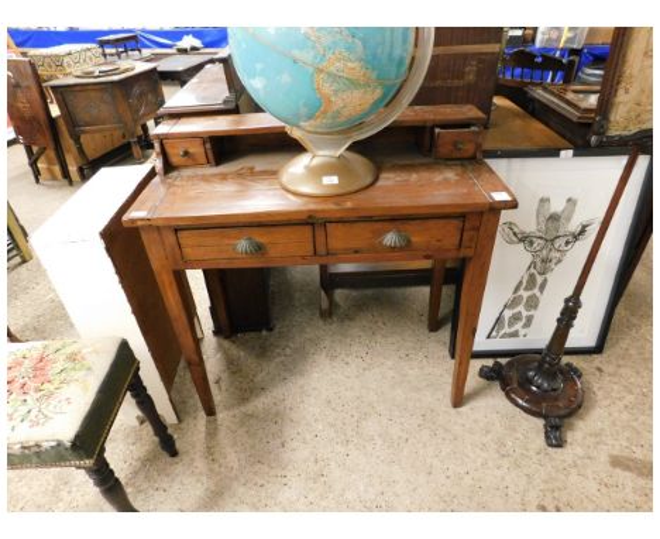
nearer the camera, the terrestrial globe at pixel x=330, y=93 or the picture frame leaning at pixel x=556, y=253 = the terrestrial globe
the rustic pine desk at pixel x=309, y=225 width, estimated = 3.0 feet
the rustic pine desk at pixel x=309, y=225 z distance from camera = 4.2 feet
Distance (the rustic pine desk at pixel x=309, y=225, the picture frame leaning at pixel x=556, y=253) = 2.8 feet
